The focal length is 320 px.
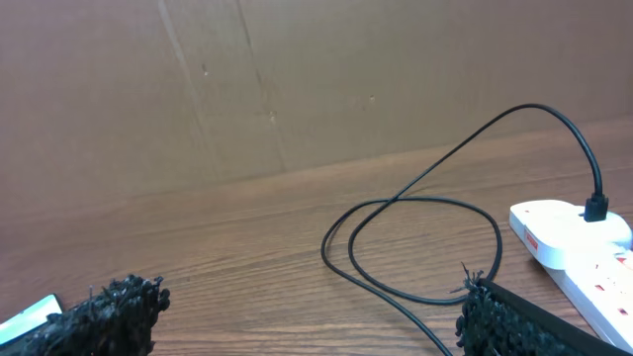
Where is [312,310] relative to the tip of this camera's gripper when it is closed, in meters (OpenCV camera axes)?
(-0.001, 0.101, 0.231)

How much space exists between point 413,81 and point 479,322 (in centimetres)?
53.6

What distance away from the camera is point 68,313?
2.60 inches

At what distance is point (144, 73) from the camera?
2.012 ft

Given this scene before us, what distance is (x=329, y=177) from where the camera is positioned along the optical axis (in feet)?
1.945

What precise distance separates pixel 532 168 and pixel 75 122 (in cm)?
85.6

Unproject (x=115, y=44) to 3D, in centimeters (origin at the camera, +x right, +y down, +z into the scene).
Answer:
(-37.2, -24.7, 59.7)

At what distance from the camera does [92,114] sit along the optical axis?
66.4cm

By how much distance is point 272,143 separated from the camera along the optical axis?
2.118ft

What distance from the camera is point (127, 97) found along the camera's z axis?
0.639 m

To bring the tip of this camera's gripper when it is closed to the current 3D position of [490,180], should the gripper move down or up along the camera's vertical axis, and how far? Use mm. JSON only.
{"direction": "up", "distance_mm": 29}

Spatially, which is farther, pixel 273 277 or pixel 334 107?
pixel 334 107

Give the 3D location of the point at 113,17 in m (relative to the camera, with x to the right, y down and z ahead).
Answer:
(-0.363, -0.288, 0.575)

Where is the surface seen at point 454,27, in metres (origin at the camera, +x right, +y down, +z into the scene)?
(0.230, -0.244, 0.521)

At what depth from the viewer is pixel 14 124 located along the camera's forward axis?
696 mm

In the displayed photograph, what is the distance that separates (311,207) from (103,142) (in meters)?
0.500

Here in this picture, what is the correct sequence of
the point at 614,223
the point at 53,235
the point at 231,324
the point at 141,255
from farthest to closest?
the point at 53,235 → the point at 141,255 → the point at 231,324 → the point at 614,223

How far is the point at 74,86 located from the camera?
641 millimetres

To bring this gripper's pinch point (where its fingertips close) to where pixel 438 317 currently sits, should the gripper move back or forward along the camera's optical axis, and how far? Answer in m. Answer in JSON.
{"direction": "forward", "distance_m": 0.189}

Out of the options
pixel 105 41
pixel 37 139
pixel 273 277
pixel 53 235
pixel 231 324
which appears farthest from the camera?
pixel 37 139

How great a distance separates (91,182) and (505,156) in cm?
85.4

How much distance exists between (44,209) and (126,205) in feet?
0.869

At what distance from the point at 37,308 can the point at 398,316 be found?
46.6 centimetres

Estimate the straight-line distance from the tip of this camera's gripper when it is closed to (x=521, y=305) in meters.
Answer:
0.053

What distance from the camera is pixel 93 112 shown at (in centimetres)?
66.1

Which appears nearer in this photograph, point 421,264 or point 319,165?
point 421,264

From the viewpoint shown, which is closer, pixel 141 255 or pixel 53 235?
pixel 141 255
